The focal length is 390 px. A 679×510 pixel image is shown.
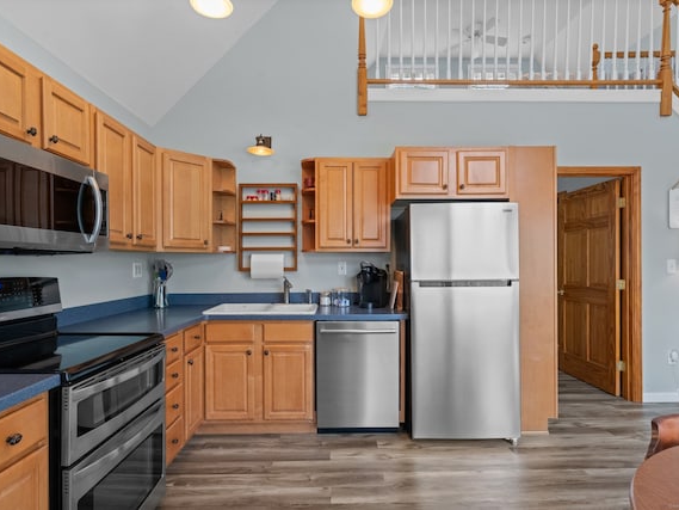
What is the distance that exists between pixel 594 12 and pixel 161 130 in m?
4.65

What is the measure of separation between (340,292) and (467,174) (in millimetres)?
1397

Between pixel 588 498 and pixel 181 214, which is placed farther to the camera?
pixel 181 214

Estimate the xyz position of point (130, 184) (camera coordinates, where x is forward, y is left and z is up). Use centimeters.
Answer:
(256, 136, 46)

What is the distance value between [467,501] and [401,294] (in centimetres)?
140

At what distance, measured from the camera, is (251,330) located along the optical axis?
2.89 metres

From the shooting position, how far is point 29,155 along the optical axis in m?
1.59

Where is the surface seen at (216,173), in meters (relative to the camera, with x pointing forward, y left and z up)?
(3.44, 1.07, 0.71)

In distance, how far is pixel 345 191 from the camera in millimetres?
3270

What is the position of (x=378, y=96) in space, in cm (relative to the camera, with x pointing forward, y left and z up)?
(353, -35, 142)

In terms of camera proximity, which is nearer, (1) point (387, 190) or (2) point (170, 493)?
(2) point (170, 493)

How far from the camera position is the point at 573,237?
14.5 feet

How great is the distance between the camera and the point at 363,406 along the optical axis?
113 inches

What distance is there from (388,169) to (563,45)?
386cm

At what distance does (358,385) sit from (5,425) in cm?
209

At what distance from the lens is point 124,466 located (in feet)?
5.54

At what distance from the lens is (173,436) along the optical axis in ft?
7.85

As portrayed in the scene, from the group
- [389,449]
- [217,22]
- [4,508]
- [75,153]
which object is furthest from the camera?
[217,22]

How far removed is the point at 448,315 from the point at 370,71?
9.47 feet

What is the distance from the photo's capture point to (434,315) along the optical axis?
109 inches

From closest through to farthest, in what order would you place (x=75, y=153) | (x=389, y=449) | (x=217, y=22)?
(x=75, y=153) < (x=389, y=449) < (x=217, y=22)

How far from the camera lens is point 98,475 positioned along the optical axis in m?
1.50
